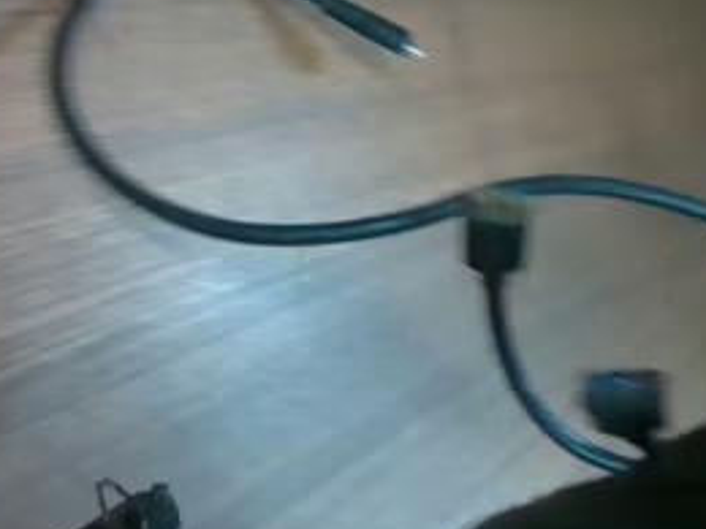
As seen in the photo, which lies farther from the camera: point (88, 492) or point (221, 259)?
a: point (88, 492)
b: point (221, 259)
b: point (221, 259)

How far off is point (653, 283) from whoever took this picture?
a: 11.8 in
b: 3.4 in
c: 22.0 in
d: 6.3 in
c: 22.0 in

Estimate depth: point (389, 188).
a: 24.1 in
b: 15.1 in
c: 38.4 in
b: 15.1 in

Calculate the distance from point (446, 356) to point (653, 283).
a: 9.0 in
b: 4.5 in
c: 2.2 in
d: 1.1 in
a: 9.0 in

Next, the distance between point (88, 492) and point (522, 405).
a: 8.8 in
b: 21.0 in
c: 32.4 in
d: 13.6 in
a: 8.8 in

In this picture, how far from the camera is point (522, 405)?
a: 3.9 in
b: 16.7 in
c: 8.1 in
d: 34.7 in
b: 16.7 in

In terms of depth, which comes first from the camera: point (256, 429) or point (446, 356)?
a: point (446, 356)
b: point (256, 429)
b: point (256, 429)

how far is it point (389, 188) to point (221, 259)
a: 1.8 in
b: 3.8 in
b: 3.8 in

